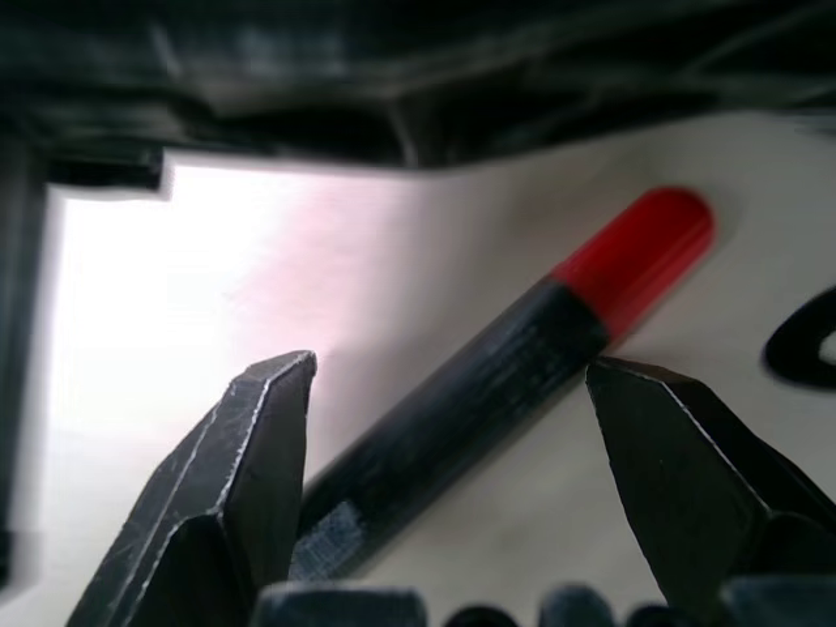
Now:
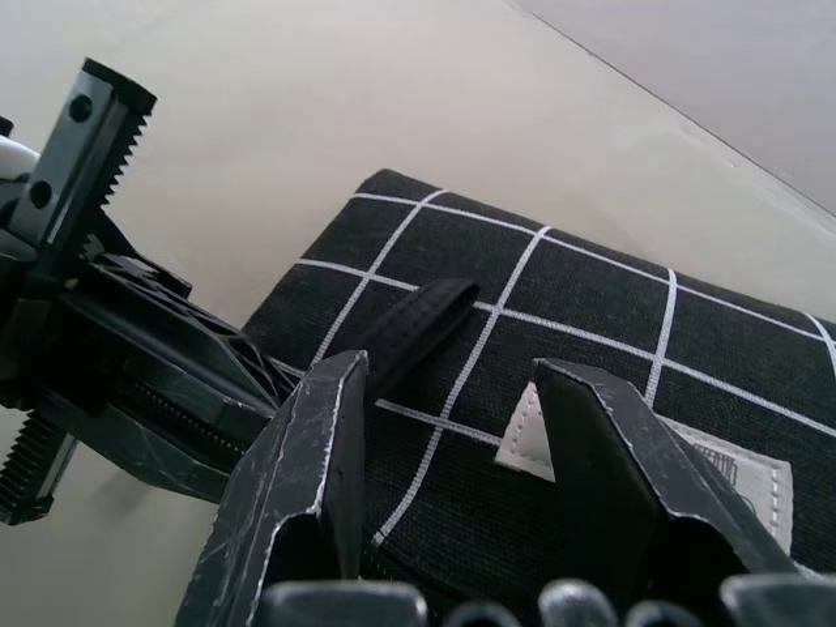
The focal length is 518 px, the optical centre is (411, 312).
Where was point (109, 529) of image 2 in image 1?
out of view
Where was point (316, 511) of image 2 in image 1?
on the gripper
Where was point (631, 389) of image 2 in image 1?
on the gripper
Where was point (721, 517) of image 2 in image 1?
on the gripper
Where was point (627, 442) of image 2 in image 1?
on the gripper
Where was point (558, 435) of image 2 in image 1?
on the gripper
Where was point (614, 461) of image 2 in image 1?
on the gripper
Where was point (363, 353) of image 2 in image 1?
on the gripper
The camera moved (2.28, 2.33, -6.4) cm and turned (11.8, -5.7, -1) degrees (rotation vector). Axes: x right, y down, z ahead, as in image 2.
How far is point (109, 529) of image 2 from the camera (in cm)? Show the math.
Match in image 1: out of view, so can't triangulate
Estimated depth ≈ 14.7 cm
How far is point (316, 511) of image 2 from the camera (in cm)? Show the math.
Match in image 1: it moves with the camera, so can't triangulate
Estimated depth ≈ 5.8 cm
